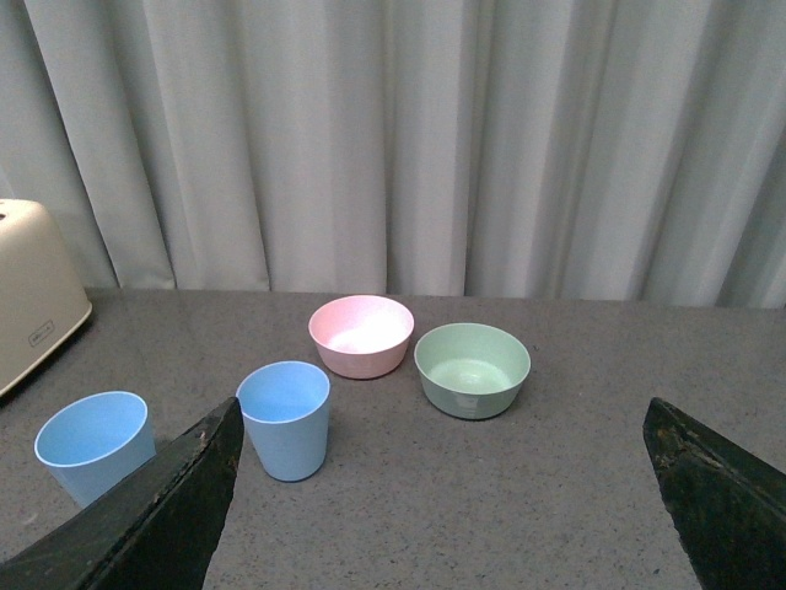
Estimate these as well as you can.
Is the cup at (285, 396) inside 20 cm of the manipulator's finger tips? Answer yes or no.

No.

